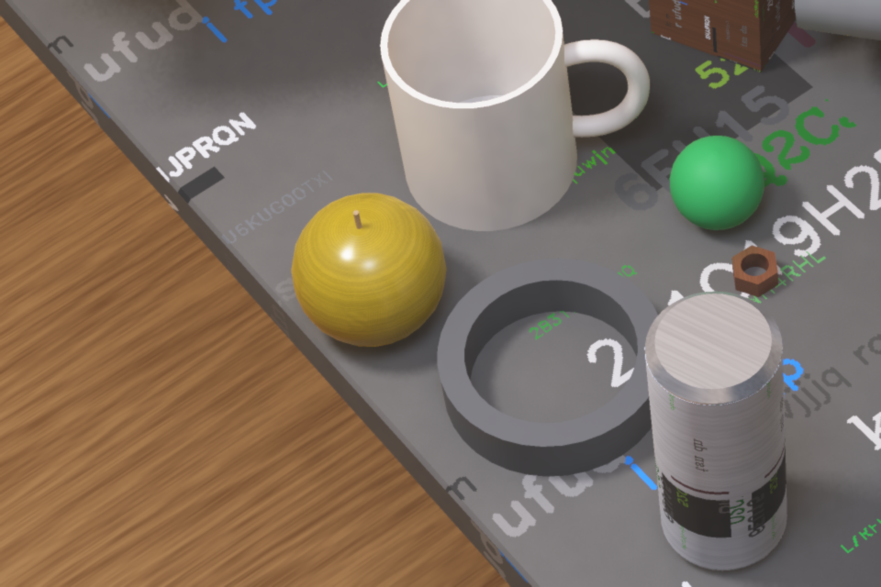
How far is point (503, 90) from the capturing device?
1326 mm

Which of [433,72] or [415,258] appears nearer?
[415,258]

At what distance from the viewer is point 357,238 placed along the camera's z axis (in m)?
1.21

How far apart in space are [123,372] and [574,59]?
1.23 metres

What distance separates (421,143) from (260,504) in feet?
3.62

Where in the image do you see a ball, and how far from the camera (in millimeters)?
[717,182], 1241 millimeters

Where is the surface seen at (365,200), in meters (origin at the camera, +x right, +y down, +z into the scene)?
(-0.033, -0.041, 1.230)

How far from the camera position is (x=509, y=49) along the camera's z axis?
130.0 centimetres

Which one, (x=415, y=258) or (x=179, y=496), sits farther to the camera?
(x=179, y=496)

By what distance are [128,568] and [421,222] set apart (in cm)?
112.5

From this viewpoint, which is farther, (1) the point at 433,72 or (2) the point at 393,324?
(1) the point at 433,72

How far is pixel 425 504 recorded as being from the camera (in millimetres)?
2299

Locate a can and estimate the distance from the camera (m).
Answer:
[719, 428], 1.076 m

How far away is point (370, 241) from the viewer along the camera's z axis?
1.21 meters

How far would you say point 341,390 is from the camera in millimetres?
1268

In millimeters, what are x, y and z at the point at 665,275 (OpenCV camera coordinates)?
(102, -8, 1261)

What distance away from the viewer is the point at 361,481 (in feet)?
7.61

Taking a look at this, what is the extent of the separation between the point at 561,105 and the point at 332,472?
1.11m

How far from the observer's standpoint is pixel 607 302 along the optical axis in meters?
1.23
